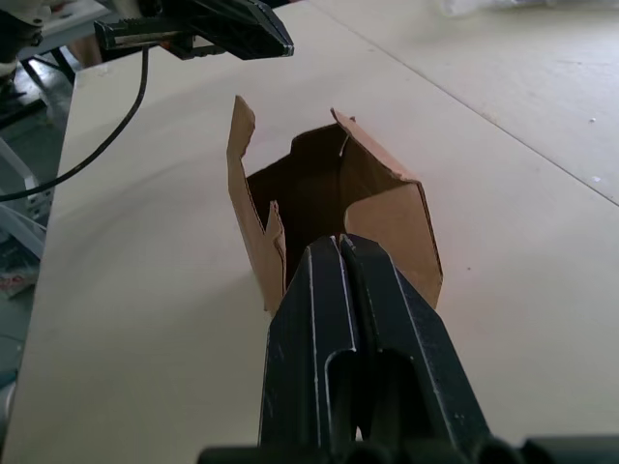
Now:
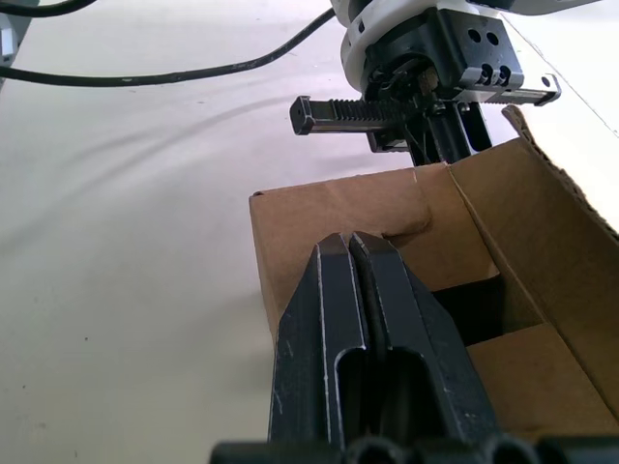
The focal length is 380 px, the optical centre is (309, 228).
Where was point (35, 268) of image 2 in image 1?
[110, 305]
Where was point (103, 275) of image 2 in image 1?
[152, 298]
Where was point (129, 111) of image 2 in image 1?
[148, 200]
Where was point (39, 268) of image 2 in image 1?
[113, 305]
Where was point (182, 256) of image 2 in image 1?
[199, 275]
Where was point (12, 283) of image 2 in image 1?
[99, 317]
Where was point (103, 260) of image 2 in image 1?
[150, 290]
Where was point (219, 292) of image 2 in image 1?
[225, 288]
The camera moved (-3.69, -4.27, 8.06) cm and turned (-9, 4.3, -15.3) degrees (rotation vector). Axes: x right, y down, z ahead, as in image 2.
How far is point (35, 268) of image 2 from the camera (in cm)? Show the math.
In image 1: (110, 305)
Lens distortion: small
With the camera's turn undone = (110, 305) rotated by (9, -4.3, 15.3) degrees = (68, 186)
Disparity in y = 186 - 268 = -82 px
Pixels from centre = 186 - 228 = -42 px
Depth = (focal length * move down - pixels from centre * move ahead) / disparity = (380 * (-4.27) - (-42) * 8.06) / (-82) = (-1622.6 - (-338.52)) / (-82) = -1284.08 / (-82) = 15.7 cm
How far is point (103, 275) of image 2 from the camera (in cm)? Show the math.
In image 1: (152, 298)
Lens distortion: small
With the camera's turn undone = (152, 298) rotated by (9, -4.3, 15.3) degrees = (114, 191)
Disparity in y = 191 - 275 = -84 px
Pixels from centre = 191 - 228 = -37 px
Depth = (focal length * move down - pixels from centre * move ahead) / disparity = (380 * (-4.27) - (-37) * 8.06) / (-84) = (-1622.6 - (-298.22)) / (-84) = -1324.38 / (-84) = 15.8 cm
